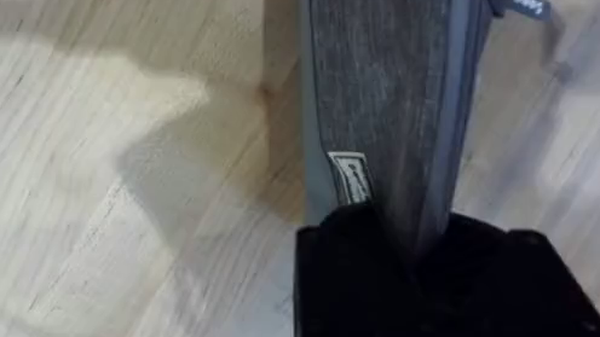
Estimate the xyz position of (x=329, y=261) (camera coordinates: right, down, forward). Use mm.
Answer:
(10, 32, 149)

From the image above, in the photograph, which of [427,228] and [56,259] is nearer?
[427,228]

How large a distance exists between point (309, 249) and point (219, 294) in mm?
102

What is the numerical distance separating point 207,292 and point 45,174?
0.329 feet

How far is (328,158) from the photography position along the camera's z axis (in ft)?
0.64

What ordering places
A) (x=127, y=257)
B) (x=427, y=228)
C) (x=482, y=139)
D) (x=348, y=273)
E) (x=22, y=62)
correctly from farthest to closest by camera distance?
(x=482, y=139)
(x=127, y=257)
(x=22, y=62)
(x=427, y=228)
(x=348, y=273)

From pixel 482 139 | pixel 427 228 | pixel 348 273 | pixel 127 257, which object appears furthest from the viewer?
pixel 482 139

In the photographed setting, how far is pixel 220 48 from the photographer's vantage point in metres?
0.22

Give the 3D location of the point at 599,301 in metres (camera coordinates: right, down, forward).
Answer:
(0.213, 0.095, 0.318)

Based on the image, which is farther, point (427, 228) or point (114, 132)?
point (114, 132)

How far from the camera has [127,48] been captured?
0.675ft

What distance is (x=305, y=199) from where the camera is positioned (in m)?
0.24

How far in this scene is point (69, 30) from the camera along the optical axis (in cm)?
19.8

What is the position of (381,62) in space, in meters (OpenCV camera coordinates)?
(0.031, -0.041, 0.172)

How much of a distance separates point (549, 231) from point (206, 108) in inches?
9.27

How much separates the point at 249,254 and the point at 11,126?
13.0 centimetres

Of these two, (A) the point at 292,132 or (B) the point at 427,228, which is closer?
(B) the point at 427,228

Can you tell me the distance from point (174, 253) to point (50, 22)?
12.3 cm

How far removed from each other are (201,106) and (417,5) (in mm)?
113

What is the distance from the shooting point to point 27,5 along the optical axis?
19.2cm

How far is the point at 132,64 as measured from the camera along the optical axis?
0.21 m

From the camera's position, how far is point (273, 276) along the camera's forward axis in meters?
0.24

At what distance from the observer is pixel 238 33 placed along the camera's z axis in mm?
219
